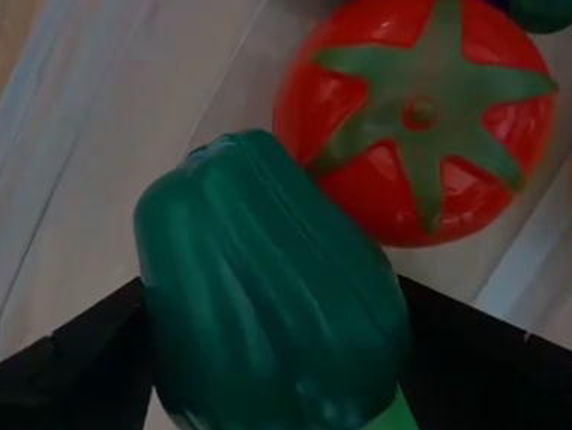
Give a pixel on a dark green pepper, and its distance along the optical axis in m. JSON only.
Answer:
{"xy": [260, 293], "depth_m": 0.069}

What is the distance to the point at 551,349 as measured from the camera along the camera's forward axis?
7.4 centimetres

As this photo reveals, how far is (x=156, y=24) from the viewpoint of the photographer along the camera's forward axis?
0.402ft

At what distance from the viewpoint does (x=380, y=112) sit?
8.8 centimetres

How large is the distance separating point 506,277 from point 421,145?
85 mm

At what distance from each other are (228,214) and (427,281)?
0.098 meters

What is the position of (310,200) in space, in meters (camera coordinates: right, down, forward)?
(0.003, -0.002, 0.074)

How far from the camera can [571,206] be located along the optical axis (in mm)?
152

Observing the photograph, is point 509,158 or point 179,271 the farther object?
point 509,158

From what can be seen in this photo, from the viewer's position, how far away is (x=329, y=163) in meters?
0.092

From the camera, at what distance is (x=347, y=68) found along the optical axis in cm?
8.9

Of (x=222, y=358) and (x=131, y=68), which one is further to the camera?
(x=131, y=68)

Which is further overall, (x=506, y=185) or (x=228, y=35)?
(x=228, y=35)

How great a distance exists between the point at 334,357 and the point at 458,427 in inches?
1.10

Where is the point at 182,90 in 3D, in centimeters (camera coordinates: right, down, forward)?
(-2.8, -3.3, 12.7)

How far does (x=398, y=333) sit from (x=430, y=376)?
0.016 metres

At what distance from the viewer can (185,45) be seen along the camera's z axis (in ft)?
0.409

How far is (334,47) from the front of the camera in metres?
0.091

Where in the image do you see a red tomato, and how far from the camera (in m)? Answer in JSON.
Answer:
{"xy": [427, 112], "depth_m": 0.087}
